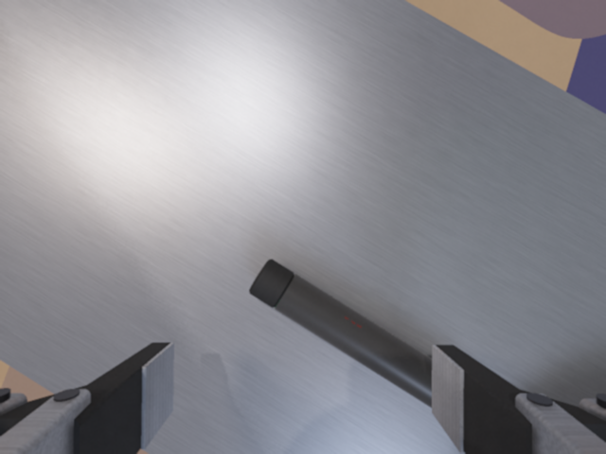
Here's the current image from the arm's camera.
The lateral shift required before the jaws line up with the point at (80,189) is 4in left.
Comparing distances from the fingertips to the marker and to the point at (338,278), the shorter one belongs to the marker.
Compared with the jaws, the point at (439,106) is off to the right.
